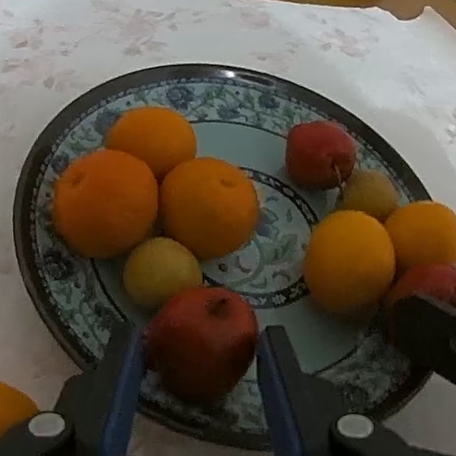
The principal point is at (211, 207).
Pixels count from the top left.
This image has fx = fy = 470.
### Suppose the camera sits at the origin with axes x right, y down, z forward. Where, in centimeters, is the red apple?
(5.0, -2.6, 18.5)

